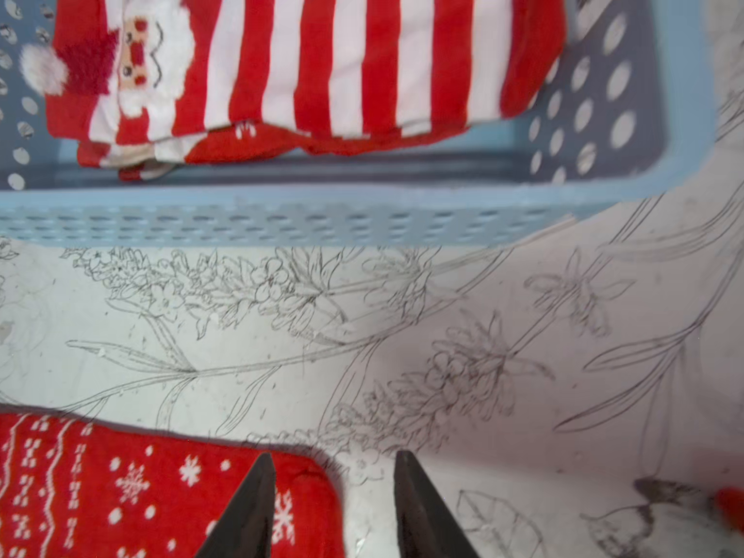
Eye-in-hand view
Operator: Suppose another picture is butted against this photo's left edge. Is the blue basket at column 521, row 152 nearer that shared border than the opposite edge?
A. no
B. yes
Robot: A
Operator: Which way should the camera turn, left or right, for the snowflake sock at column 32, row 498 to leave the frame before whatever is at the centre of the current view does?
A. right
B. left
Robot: A
